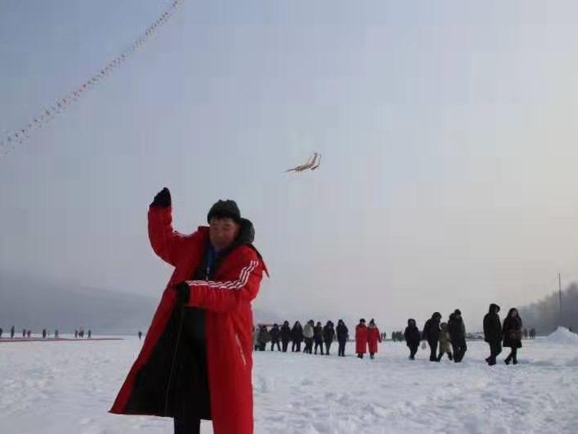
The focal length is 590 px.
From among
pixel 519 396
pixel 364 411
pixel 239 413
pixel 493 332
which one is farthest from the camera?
pixel 493 332

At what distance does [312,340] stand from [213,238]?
24316 millimetres

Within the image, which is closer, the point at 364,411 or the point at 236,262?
the point at 236,262

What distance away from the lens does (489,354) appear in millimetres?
25307

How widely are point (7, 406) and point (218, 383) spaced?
18.2ft

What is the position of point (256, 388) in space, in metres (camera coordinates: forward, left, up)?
(10.08, 0.57, -2.96)

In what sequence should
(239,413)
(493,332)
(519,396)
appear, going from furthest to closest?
1. (493,332)
2. (519,396)
3. (239,413)

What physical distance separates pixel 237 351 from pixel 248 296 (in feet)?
1.10

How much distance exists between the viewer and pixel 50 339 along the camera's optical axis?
159ft

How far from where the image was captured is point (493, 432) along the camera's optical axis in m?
6.29

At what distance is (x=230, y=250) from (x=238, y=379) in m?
0.81

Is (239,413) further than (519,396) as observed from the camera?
No

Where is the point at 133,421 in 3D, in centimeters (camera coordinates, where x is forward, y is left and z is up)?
(652, 172, -226)

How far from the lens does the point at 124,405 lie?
3535 mm

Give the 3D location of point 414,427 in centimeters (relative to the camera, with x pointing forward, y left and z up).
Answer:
(660, -142, -238)

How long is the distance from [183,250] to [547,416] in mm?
5740

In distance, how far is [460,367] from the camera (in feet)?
51.7

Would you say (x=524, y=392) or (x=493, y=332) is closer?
(x=524, y=392)

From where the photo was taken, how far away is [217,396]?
11.4ft

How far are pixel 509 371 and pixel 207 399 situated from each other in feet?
39.8

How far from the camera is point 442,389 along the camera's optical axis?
9.95 metres

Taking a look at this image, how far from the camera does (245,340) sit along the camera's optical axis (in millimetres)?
3623

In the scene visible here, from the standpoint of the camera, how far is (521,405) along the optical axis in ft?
26.6
